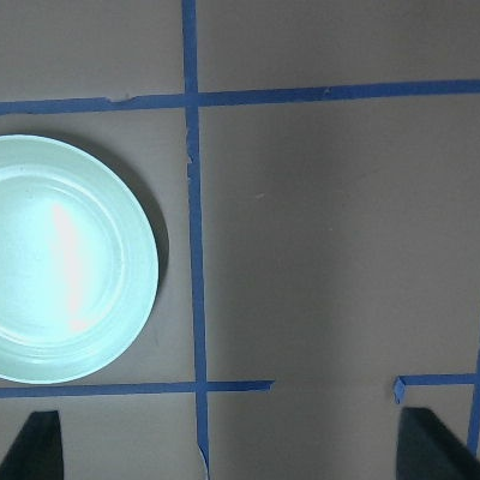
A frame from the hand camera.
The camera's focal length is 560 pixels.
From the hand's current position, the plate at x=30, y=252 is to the left.
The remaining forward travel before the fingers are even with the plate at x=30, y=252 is 29.5 cm.
